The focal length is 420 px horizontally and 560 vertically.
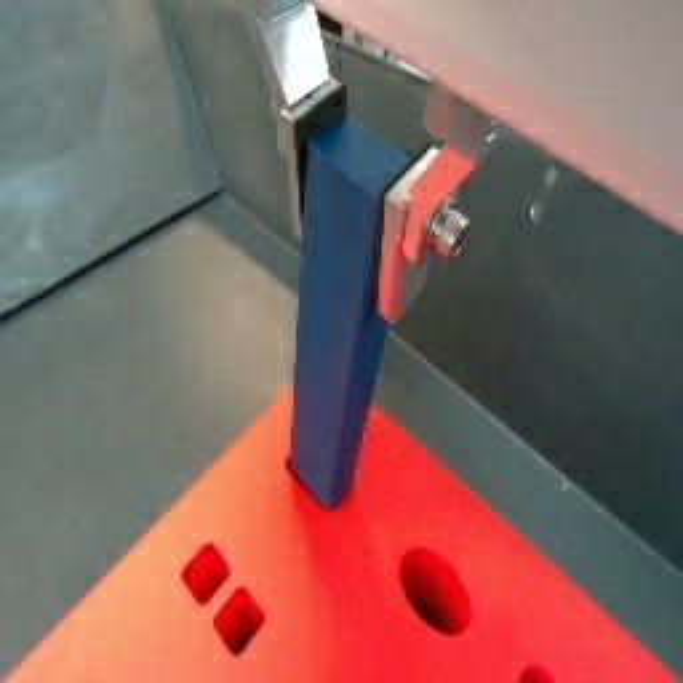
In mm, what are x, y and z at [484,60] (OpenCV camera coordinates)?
(26, -36, 70)

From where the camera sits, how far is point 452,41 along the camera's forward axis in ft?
0.238

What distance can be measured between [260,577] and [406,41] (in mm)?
185

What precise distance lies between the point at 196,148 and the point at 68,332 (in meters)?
0.203

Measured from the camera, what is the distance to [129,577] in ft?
0.651

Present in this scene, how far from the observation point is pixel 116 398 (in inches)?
12.42

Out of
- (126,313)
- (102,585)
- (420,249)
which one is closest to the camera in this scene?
(420,249)

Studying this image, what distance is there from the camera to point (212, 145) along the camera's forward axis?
468 mm

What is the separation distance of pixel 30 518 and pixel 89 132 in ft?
0.927

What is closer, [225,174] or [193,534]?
[193,534]

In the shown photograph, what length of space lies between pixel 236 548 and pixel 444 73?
7.43 inches

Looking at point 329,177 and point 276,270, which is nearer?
point 329,177

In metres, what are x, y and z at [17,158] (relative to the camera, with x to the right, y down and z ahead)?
(-0.285, -0.123, 0.371)

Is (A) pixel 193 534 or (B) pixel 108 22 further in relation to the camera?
(B) pixel 108 22

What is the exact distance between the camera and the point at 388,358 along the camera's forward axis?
13.77 inches

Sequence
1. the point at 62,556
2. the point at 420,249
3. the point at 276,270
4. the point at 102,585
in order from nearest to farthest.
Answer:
the point at 420,249, the point at 102,585, the point at 62,556, the point at 276,270

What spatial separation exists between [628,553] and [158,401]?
0.335m

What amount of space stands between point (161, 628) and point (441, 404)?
223mm

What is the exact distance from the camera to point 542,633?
19.4cm

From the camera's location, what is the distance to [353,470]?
0.707 ft

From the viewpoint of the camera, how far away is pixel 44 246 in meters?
0.373

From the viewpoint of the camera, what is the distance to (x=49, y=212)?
378mm

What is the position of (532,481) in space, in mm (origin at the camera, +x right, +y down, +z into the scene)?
(141, 75, 294)
